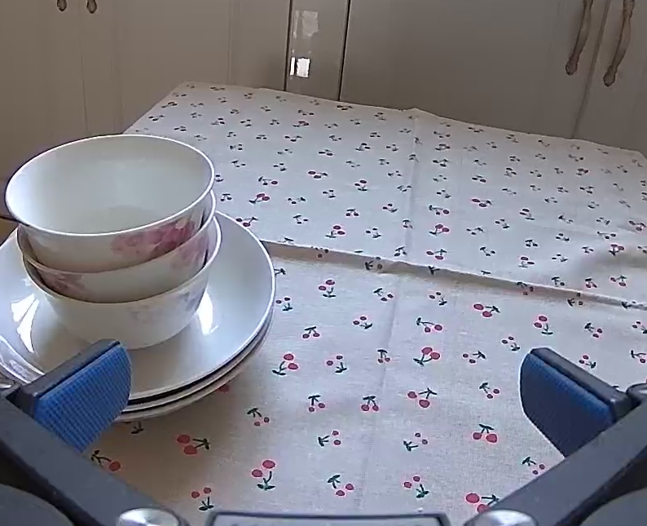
Please verify whether the lens is less than 71 cm from the plates at pixel (239, 299).
Yep.

Would the cloth at pixel (470, 236) be farther from the viewpoint than the point at (177, 353)?
Yep.

The point at (141, 327) — depth (cm)? Leave out the unit.
29.5

How far is the point at (163, 11) from me, looking through this camera (cm)? Leave out the unit.
87.3

What is the depth value of the point at (99, 412) (cm)? Leave out the unit.
11.4

How far is the cloth at pixel (470, 236) from the point at (99, 412) (cm)? Leave out the unit.
39.6

